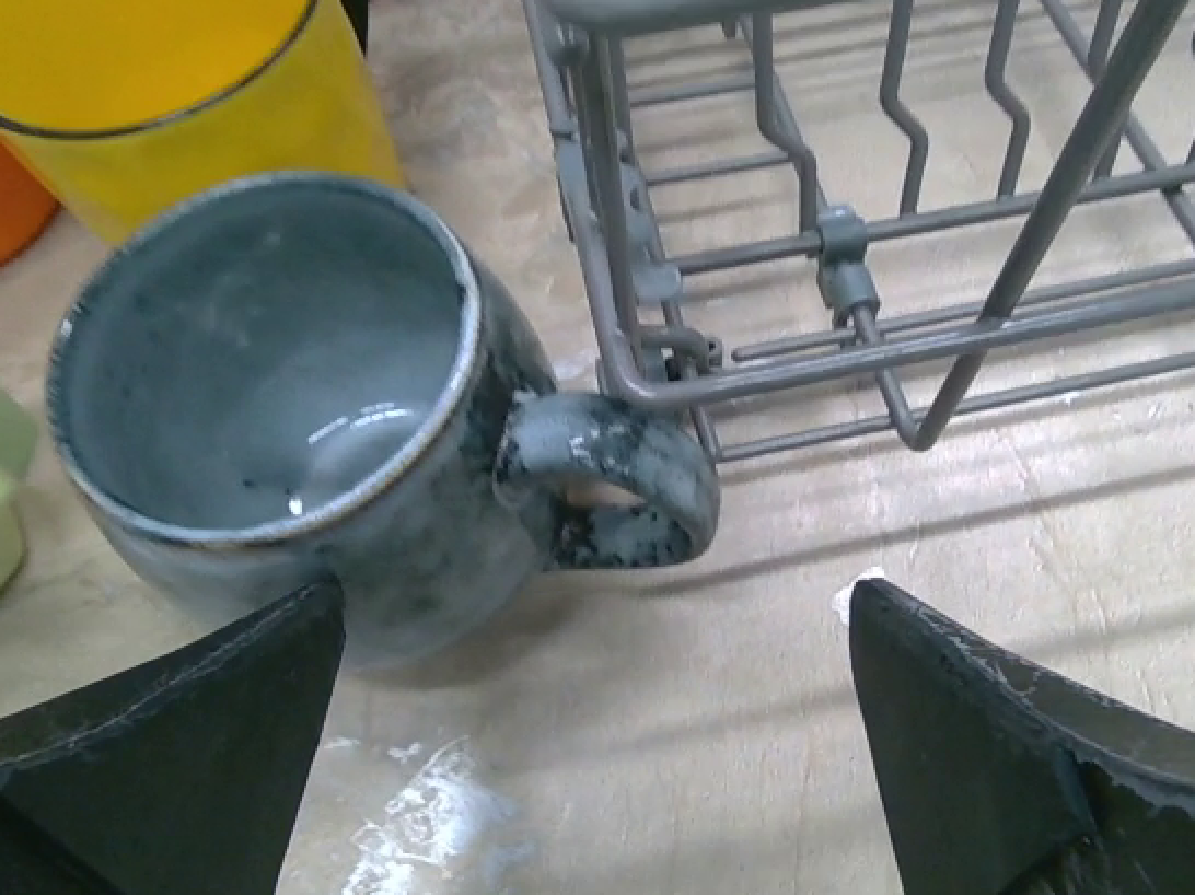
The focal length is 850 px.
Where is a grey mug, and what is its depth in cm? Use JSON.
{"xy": [292, 397], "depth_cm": 21.4}
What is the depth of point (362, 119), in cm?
22.5
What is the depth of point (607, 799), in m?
0.198
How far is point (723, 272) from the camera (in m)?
0.258
